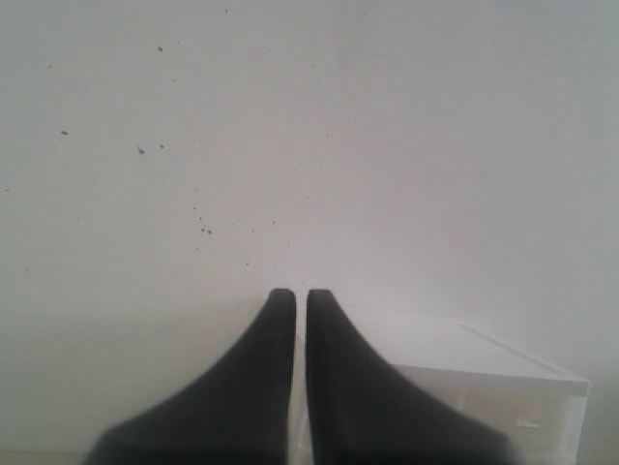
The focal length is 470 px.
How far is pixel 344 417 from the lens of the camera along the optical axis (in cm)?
6.1

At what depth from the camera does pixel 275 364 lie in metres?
0.08

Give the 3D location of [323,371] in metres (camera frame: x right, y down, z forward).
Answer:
(0.002, 0.025, 0.075)

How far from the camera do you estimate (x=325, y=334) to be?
0.09m

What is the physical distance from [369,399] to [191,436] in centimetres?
2.4

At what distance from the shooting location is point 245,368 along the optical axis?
0.08 m

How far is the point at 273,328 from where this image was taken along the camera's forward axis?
91 mm

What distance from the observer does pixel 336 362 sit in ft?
0.26

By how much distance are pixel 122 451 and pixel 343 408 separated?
0.03 metres

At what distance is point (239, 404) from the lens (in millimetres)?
66

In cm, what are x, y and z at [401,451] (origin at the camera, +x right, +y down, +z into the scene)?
(1.0, 2.5, 4.9)

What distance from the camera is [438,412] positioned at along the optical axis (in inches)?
2.38

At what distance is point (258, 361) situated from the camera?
0.08 metres

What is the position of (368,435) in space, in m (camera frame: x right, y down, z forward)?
(0.007, 0.025, 0.054)

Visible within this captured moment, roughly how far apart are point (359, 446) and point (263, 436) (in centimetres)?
1.1

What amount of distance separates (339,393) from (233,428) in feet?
0.06
